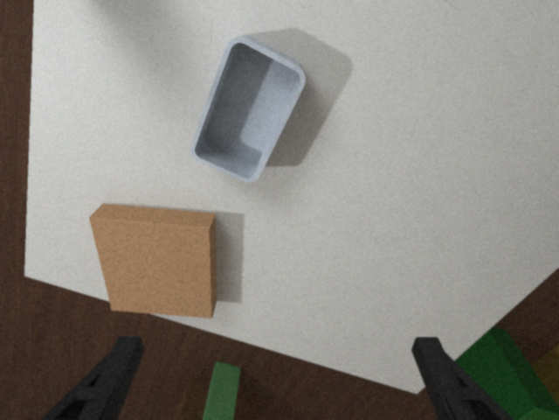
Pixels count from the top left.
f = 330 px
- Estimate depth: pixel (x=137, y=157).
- 348 millimeters
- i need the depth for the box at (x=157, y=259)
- 377 millimeters
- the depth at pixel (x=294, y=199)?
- 369 millimeters
